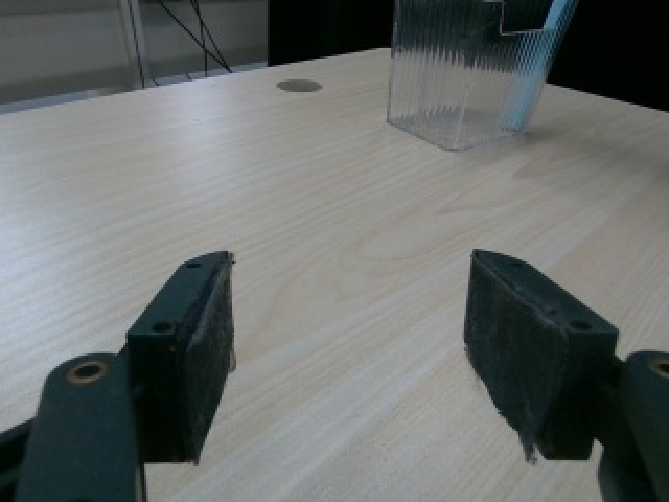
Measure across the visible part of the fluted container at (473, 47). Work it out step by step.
Actual size ~ 12.0 cm
Opposite edges: (391, 75), (546, 75)
Size in pixels = 546 - 391 = 155 px
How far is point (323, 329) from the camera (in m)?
0.19
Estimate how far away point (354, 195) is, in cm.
28.4
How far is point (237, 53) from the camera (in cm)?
169.3
